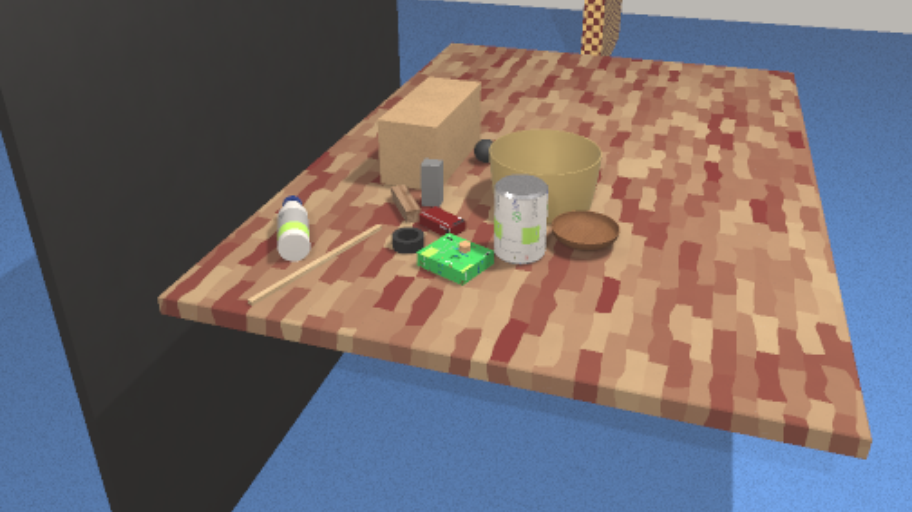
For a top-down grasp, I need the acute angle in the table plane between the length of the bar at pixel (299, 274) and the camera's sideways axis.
about 53°
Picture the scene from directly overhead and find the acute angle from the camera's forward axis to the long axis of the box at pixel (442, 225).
about 45°
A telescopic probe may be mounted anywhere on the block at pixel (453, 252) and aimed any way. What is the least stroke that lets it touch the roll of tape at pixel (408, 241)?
about 2.2 cm
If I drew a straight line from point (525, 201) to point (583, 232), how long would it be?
about 16.1 cm
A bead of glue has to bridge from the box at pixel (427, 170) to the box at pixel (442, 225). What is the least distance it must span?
about 2.9 cm
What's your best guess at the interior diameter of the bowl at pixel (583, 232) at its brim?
about 9.7 cm
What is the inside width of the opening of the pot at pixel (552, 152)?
about 17.4 cm
